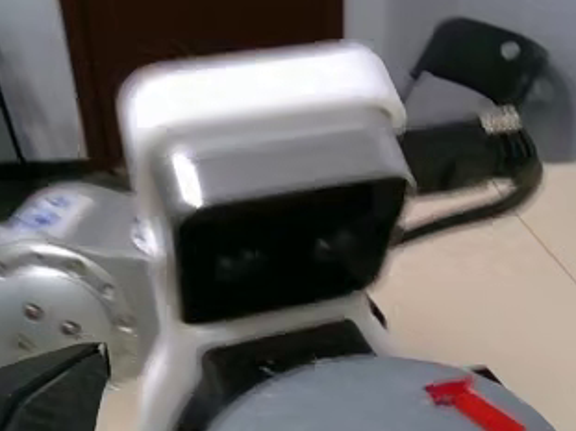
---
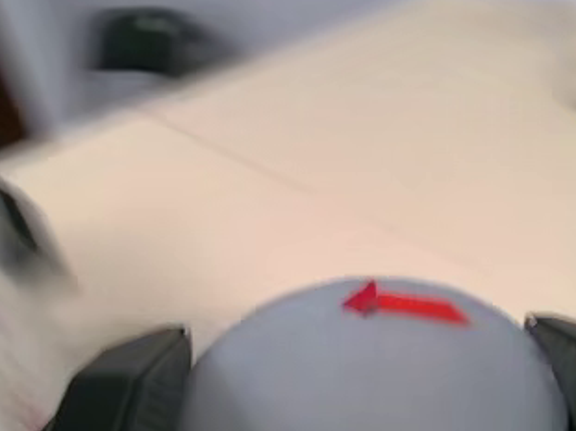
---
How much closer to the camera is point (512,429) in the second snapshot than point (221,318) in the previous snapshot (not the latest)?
2.4 inches

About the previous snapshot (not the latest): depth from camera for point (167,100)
4.8 inches

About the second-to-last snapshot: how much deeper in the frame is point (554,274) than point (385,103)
15.5 inches

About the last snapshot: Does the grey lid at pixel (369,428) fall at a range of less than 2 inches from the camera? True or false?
false

